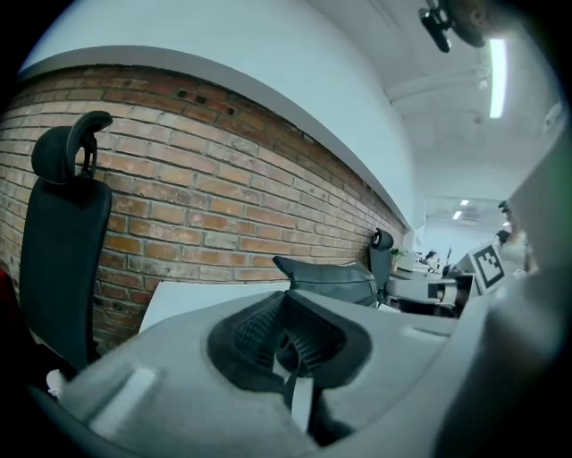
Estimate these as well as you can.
pixel (273, 246) distance from viewpoint (centimetres):
54.8
estimated depth of the bag at pixel (330, 280) (centimetres):
24.9
pixel (329, 234) / the bag at pixel (330, 280) distance (centimetres):
52.0
distance from camera to pixel (365, 121) (centimetres):
64.0
viewer distance to pixel (279, 166) (centimetres):
52.0
pixel (187, 255) depth value (centimetres):
37.3
camera range to pixel (329, 234) (centimetres):
74.0
